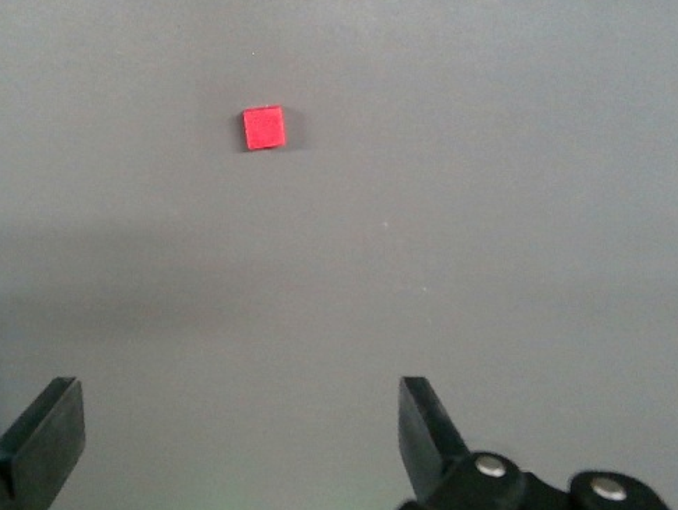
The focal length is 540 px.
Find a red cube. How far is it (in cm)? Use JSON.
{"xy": [264, 123], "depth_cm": 52.1}
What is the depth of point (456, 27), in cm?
52.7
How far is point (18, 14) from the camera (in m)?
0.517
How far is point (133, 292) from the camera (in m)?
0.587
